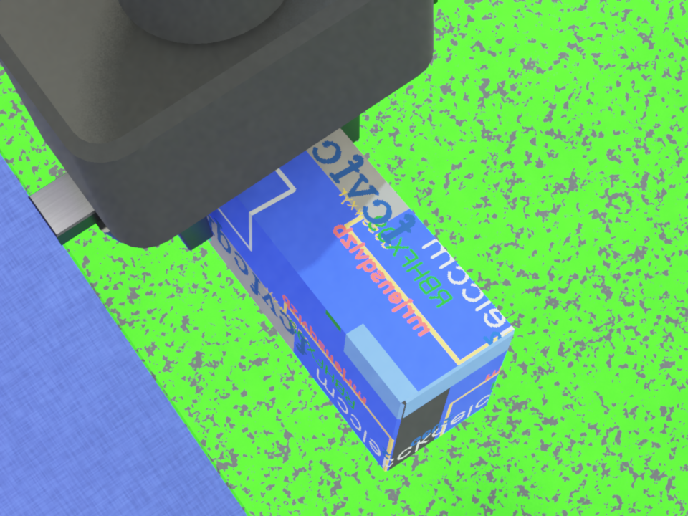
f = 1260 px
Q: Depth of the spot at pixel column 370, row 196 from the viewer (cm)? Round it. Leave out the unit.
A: 37
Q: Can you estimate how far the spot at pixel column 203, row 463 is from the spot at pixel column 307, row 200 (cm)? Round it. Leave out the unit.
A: 112
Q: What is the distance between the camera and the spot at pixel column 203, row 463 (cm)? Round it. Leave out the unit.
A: 145
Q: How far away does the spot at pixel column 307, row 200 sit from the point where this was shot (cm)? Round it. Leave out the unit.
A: 37
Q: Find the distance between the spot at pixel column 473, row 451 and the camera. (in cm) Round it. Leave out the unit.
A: 72
